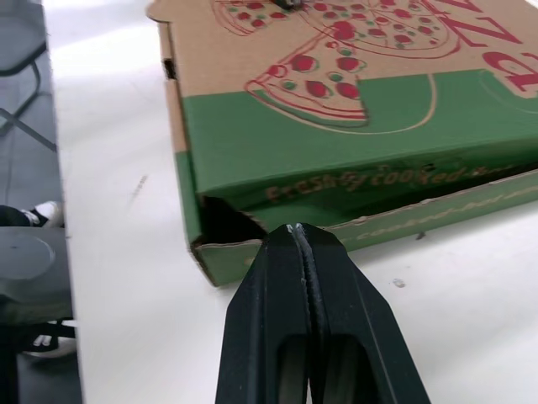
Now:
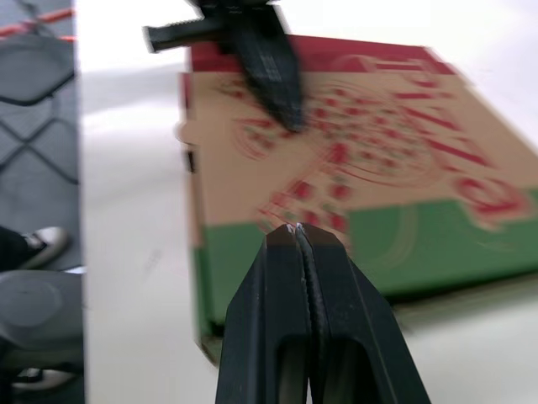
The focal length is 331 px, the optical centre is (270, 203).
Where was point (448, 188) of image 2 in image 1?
[471, 60]
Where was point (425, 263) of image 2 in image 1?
[454, 133]
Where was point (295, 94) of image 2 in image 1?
out of view
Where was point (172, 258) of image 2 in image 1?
[160, 181]
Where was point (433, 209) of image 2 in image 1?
[458, 79]
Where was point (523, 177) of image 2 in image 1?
out of view
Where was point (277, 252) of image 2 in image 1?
on the gripper
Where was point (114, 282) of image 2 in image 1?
[97, 209]
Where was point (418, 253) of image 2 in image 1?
[444, 124]
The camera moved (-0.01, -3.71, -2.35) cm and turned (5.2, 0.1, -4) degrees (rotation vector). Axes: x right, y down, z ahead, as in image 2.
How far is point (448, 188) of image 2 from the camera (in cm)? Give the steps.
Same point in image 1: (471, 60)
Lens distortion: small
Without the rotation = (471, 60) rotated by (-5.2, -0.1, 4) degrees = (472, 108)
Disparity in y = 108 − 188 = -80 px
Pixels from centre = 108 − 203 = -95 px
Depth = (focal length × move down − pixels from centre × move ahead) / disparity = (331 × (-3.71) − (-95) × (-2.35)) / (-80) = (-1228.01 − 223.25) / (-80) = -1451.26 / (-80) = 18.1 cm
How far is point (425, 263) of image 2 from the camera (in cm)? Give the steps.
Same point in image 1: (454, 133)
Lens distortion: small
Without the rotation = (454, 133) rotated by (-5.2, -0.1, 4) degrees = (454, 177)
Disparity in y = 177 − 263 = -86 px
Pixels from centre = 177 − 203 = -26 px
Depth = (focal length × move down − pixels from centre × move ahead) / disparity = (331 × (-3.71) − (-26) × (-2.35)) / (-86) = (-1228.01 − 61.1) / (-86) = -1289.11 / (-86) = 15.0 cm
